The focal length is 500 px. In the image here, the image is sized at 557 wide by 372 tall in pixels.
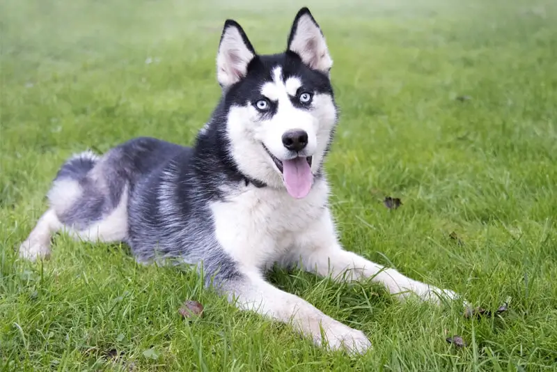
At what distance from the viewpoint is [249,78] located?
9.93 ft

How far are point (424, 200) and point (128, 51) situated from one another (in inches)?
285

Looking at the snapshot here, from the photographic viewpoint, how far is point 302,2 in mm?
9086

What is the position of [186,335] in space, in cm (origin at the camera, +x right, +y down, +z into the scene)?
(-42, 69, 232)

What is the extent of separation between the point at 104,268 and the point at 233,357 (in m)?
1.25

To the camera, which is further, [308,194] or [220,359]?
[308,194]

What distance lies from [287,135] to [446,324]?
48.0 inches

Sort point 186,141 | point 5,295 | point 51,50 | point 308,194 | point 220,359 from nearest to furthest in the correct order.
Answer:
point 220,359 → point 5,295 → point 308,194 → point 186,141 → point 51,50

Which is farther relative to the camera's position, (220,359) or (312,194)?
(312,194)

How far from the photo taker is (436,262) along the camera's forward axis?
317 centimetres

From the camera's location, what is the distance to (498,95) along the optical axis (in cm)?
687

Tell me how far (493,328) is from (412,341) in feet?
1.35

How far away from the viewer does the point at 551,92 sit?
6629 mm

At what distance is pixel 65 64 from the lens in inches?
348

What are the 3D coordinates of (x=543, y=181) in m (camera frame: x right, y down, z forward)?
(2.18, -0.04, 4.14)

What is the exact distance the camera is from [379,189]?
4.39 m

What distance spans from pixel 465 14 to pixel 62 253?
9.77 metres

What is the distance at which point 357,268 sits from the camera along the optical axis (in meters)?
3.04

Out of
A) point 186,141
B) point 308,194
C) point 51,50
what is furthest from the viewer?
point 51,50

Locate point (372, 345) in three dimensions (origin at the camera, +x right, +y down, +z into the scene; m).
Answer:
(0.43, 0.74, 2.32)

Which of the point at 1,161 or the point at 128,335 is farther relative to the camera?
the point at 1,161

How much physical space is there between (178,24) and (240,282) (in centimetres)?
812

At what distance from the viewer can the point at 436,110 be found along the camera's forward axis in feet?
21.5
